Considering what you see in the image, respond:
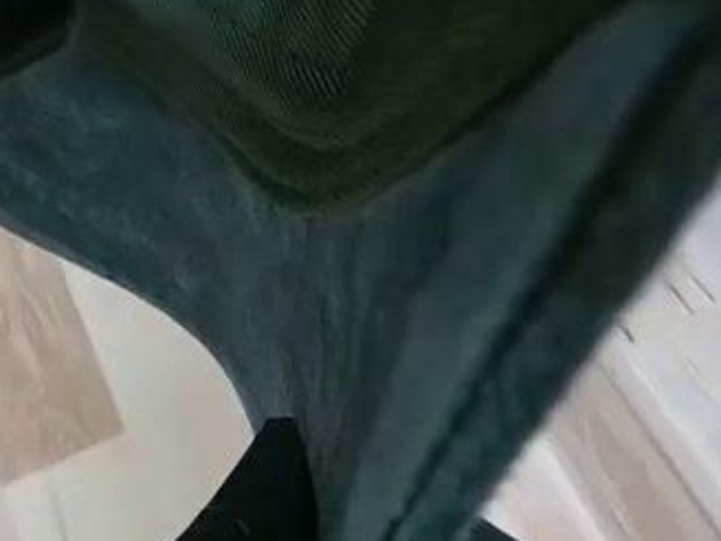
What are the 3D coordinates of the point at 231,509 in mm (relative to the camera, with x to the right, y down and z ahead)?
(-13, 25, 71)

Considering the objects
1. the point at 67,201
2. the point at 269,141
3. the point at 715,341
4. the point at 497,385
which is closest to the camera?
the point at 497,385

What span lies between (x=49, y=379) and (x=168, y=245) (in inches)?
5.95

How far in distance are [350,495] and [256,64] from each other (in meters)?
0.055

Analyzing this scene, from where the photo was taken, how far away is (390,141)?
0.254 ft

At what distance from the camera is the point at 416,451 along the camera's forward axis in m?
0.070

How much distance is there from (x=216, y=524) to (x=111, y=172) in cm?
7.4

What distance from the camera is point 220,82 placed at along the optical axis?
0.320 feet

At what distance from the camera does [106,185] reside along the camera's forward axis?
123 mm

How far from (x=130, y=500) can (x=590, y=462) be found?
6.22 inches

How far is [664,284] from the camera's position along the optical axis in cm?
29.2

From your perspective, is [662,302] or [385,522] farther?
[662,302]

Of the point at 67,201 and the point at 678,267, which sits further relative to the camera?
the point at 678,267

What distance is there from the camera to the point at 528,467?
0.827 feet

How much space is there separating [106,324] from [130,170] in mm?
155

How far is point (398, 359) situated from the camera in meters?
0.075

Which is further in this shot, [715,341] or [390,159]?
[715,341]

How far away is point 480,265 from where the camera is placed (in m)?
0.065

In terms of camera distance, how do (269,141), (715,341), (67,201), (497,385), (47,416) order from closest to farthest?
(497,385) < (269,141) < (67,201) < (47,416) < (715,341)

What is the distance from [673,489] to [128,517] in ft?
0.605

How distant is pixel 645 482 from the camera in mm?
254

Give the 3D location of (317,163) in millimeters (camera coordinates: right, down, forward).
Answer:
(-6, -13, 89)

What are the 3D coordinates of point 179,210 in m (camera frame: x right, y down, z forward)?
(-0.031, -0.010, 0.119)
